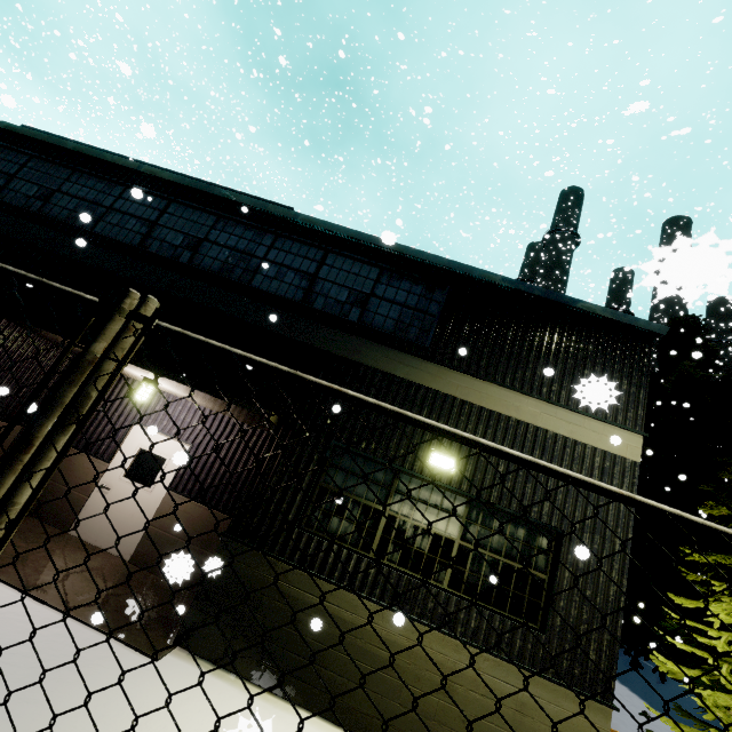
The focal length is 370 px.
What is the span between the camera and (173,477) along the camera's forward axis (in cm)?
794

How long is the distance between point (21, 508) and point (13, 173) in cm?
1165

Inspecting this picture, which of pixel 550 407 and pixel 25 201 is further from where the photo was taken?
pixel 25 201

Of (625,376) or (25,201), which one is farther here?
(25,201)

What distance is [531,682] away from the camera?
201 inches

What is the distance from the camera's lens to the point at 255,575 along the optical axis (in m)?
5.56

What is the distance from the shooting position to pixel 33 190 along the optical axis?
334 inches

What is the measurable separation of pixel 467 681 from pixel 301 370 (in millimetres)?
5311

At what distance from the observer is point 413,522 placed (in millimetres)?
5969

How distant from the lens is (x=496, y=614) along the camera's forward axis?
213 inches

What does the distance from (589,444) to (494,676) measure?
381 centimetres

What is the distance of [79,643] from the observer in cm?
451

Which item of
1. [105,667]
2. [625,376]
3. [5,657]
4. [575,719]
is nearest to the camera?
[5,657]

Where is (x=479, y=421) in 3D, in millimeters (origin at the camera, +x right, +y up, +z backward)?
(1997, -973, -6422)

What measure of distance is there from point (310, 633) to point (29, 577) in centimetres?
427

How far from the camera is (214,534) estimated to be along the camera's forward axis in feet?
24.9

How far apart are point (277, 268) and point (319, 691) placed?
7197mm

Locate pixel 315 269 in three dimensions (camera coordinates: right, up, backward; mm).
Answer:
(-1075, 2041, -7730)

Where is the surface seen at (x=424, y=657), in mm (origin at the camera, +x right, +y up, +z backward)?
(837, -4138, -5203)

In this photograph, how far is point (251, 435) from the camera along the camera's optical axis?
328 inches

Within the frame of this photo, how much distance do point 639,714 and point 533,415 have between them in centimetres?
1035

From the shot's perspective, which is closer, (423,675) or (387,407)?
(387,407)

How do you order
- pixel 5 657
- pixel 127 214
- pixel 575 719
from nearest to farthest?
pixel 5 657 → pixel 575 719 → pixel 127 214
